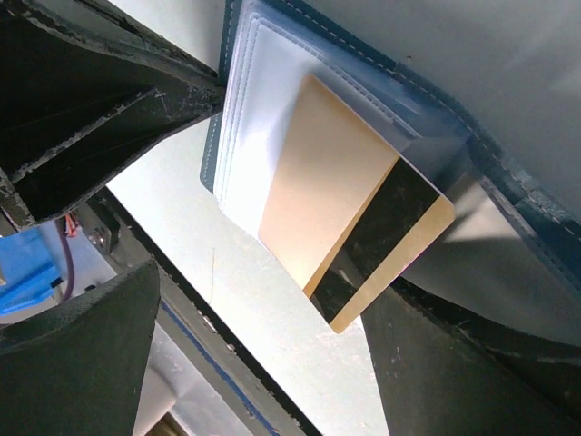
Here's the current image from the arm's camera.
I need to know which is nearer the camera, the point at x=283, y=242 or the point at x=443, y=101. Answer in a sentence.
Measured from the camera, the closer of the point at x=283, y=242 and the point at x=443, y=101 is the point at x=443, y=101.
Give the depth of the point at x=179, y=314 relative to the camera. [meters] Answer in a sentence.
The point at x=179, y=314 sits 0.338 m from the camera.
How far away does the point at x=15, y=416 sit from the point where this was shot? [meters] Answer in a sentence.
The depth at the point at x=15, y=416 is 0.059 m.
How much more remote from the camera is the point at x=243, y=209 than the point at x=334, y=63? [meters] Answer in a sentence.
Taking the point at x=334, y=63 as the reference, the point at x=243, y=209 is farther away by 0.060 m.
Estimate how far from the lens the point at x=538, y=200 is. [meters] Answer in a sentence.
Relative to the camera, the point at x=538, y=200 sits at a depth of 0.099 m.
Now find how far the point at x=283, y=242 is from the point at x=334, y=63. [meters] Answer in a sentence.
As the crow flies, the point at x=334, y=63 to the point at x=283, y=242 is 0.071 m.
